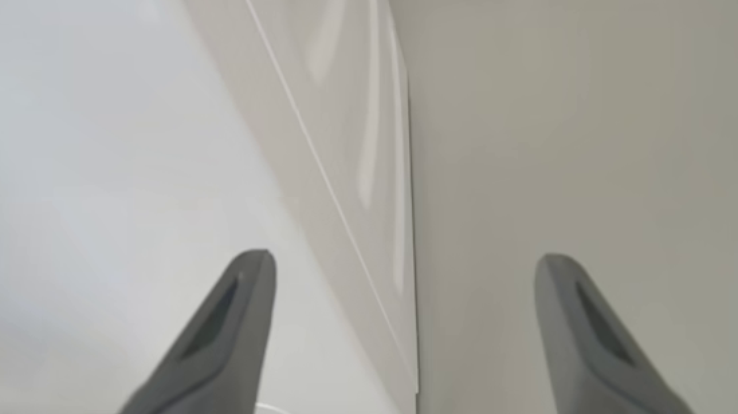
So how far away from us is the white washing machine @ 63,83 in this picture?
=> It's about 0.201 m away.
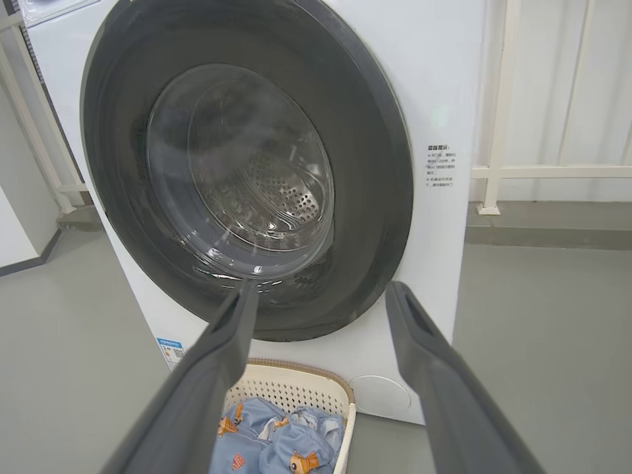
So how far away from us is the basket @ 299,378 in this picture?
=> It's about 0.558 m away.
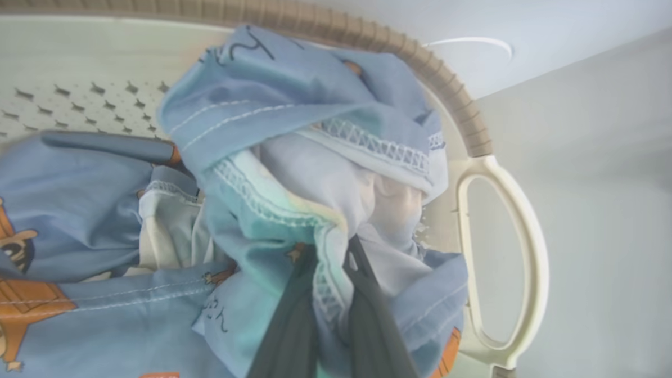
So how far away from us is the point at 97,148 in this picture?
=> It's about 0.163 m away.
